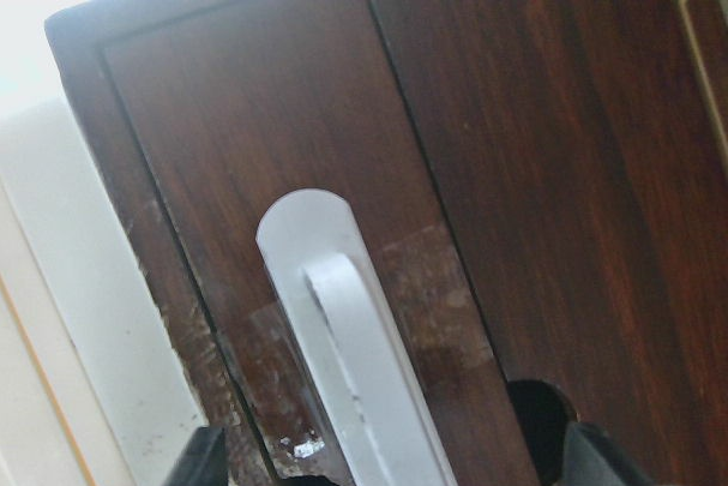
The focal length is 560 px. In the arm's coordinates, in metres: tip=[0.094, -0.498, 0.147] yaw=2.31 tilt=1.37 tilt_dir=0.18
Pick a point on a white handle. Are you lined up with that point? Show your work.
White handle: pixel (368, 397)
Going straight down, the gripper lands at: (421, 411)
Error right in the image ≈ -0.006 m
Error up in the image ≈ 0.020 m
Image right, in the arm's axes = (cos(yaw), sin(yaw)) = (cos(2.31), sin(2.31)) = (-0.674, 0.739)
Image up, in the arm's axes = (-sin(yaw), cos(yaw)) = (-0.739, -0.674)
Move = error right × image right + error up × image up = -0.006 × (-0.674, 0.739) + 0.020 × (-0.739, -0.674) = (-0.011, -0.018) m
Target = tip + move = (0.094, -0.498) + (-0.011, -0.018) = (0.083, -0.516) m
Distance to move = √((-0.011)² + (-0.018)²) = 0.021 m
Lined up (within 0.02 m)? 0.021 ≥ 0.02, so no
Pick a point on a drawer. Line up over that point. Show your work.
Drawer: pixel (500, 180)
Going straight down, the gripper lands at: (421, 411)
Error right in the image ≈ -0.057 m (measured parallel to the ground, though from here the point appears right of the landing spot)
Error up in the image ≈ 0.006 m
Image right, in the arm's axes = (cos(yaw), sin(yaw)) = (cos(2.31), sin(2.31)) = (-0.674, 0.739)
Image up, in the arm's axes = (-sin(yaw), cos(yaw)) = (-0.739, -0.674)
Move = error right × image right + error up × image up = -0.057 × (-0.674, 0.739) + 0.006 × (-0.739, -0.674) = (0.034, -0.046) m
Target = tip + move = (0.094, -0.498) + (0.034, -0.046) = (0.128, -0.544) m
Distance to move = √(0.034² + (-0.046)²) = 0.057 m
Lined up before moving (within 0.02 m)? 0.057 ≥ 0.02, so no
